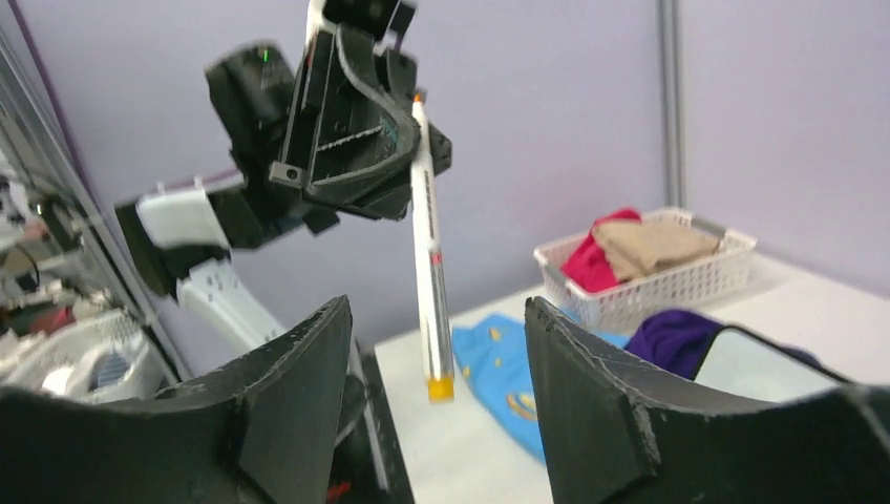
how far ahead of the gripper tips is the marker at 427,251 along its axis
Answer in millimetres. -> 29 millimetres
